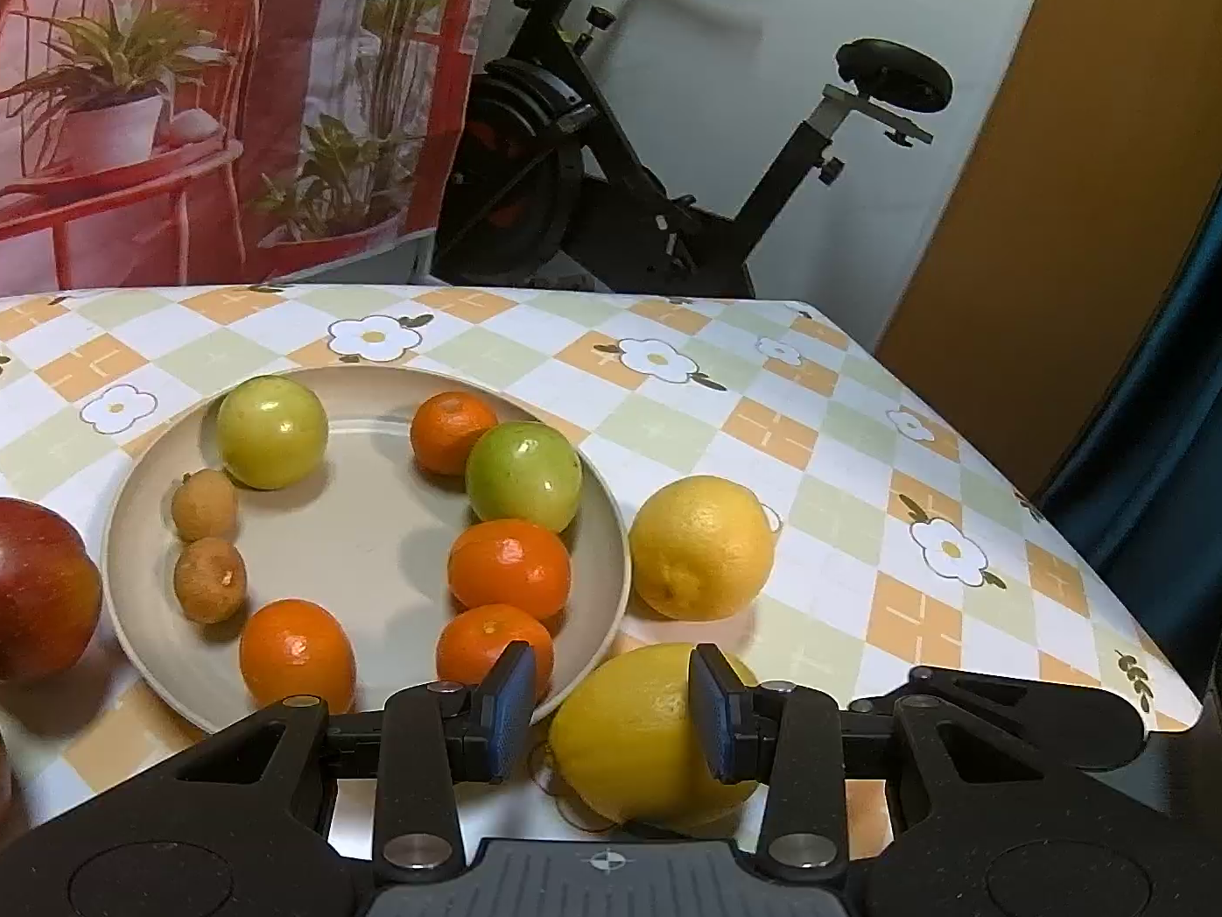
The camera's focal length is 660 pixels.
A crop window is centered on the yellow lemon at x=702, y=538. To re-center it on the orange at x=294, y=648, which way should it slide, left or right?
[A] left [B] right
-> [A]
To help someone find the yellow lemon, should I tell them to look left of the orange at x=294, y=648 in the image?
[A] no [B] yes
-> [A]
